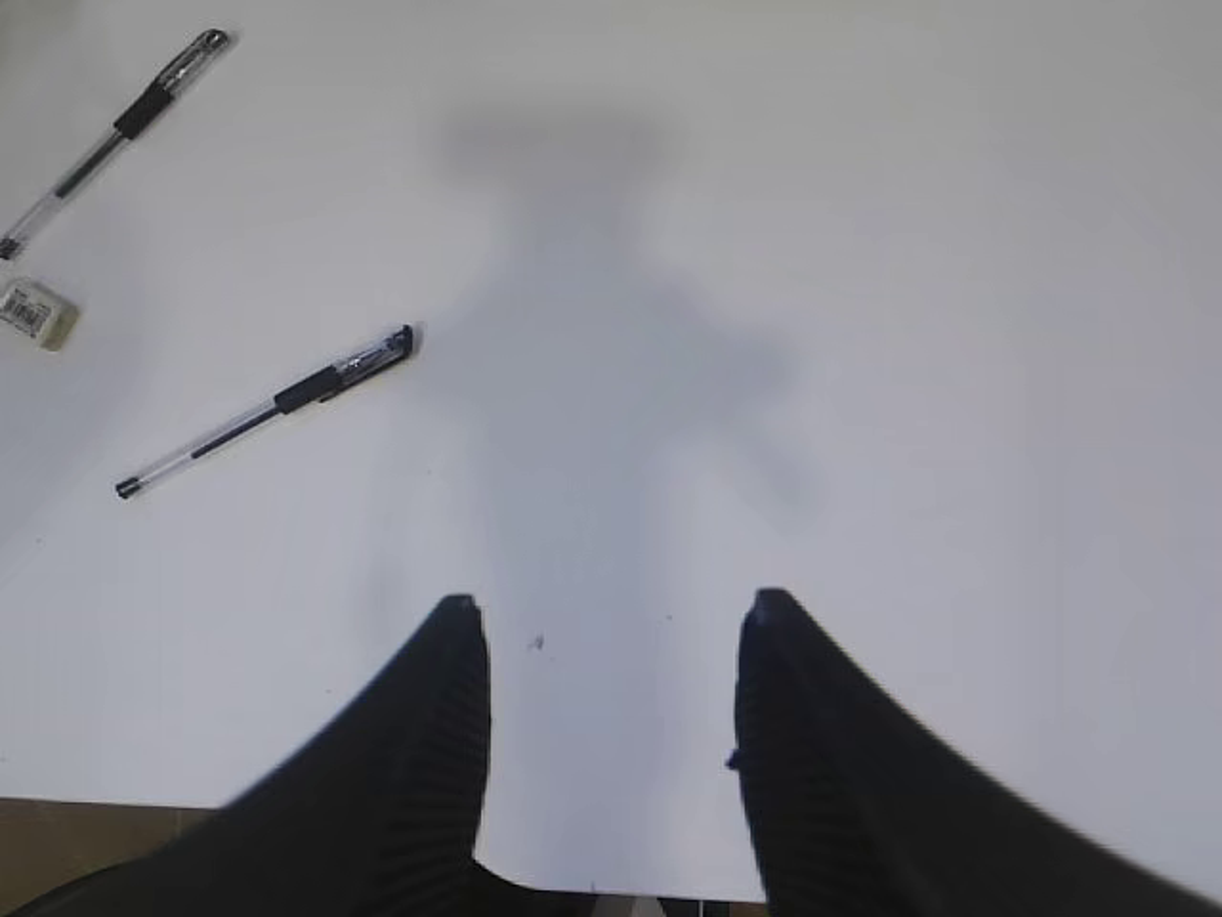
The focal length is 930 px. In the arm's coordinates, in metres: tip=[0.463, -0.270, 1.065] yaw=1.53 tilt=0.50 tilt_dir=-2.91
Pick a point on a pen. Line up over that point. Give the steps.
Pen: pixel (333, 381)
Going straight down, the gripper lands at: (687, 516)
Gap right in the picture: about -0.157 m
Gap up in the picture: about 0.060 m
Picture right, in the arm's axes = (cos(yaw), sin(yaw)) = (cos(1.53), sin(1.53)) = (0.041, 0.999)
Picture up, in the arm's axes = (-sin(yaw), cos(yaw)) = (-0.999, 0.041)
Move = gap right * picture right + gap up * picture up = -0.157 * (0.041, 0.999) + 0.060 * (-0.999, 0.041) = (-0.066, -0.154) m
Goal = tip + move = (0.463, -0.270) + (-0.066, -0.154) = (0.397, -0.424) m
Distance to move = sqrt((-0.066)^2 + (-0.154)^2) = 0.168 m
Lined up already (within 0.02 m)? 0.168 >= 0.02, so no
